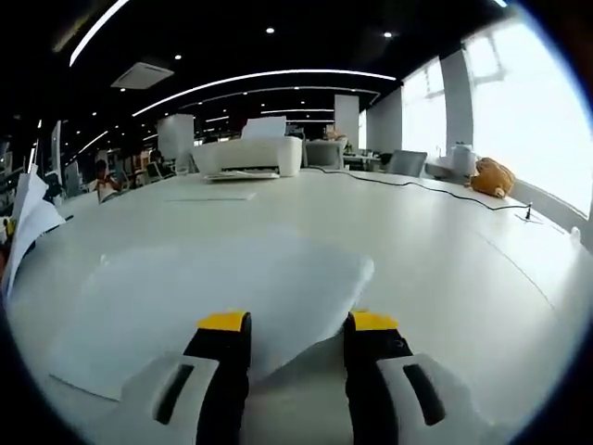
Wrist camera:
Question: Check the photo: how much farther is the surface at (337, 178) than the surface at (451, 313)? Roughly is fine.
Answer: My estimate is 57cm.

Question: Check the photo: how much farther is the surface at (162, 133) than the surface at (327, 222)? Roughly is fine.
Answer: My estimate is 398cm.

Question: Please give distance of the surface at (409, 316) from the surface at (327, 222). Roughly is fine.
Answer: approx 19cm

